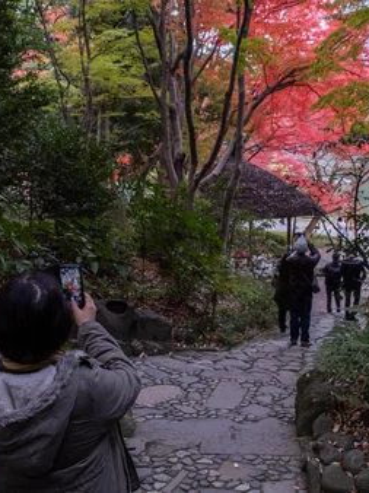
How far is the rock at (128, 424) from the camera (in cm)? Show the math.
Edges: (126, 413), (131, 437)
Real size ≈ 22.3 cm
Size in the image = √((131 − 126)² + (437 − 413)²) = 25 px
Focal length ≈ 550 px
Depth = focal length × real size ÷ size in the image = 550 × 22.3 ÷ 25 = 490.6 cm
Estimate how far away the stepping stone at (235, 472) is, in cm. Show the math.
Edges: (218, 471), (256, 471)
Real size ≈ 28.5 cm
Size in the image = 256 − 218 = 38 px
Depth = focal length × real size ÷ size in the image = 550 × 28.5 ÷ 38 = 412.5 cm
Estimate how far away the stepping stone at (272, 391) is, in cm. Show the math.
Edges: (259, 388), (286, 392)
Real size ≈ 31.4 cm
Size in the image = √((286 − 259)² + (392 − 388)²) = 27 px
Depth = focal length × real size ÷ size in the image = 550 × 31.4 ÷ 27 = 639.6 cm
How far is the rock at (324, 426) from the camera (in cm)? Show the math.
Edges: (322, 413), (322, 436)
Real size ≈ 19.0 cm
Size in the image = 436 − 413 = 23 px
Depth = focal length × real size ÷ size in the image = 550 × 19.0 ÷ 23 = 454.3 cm
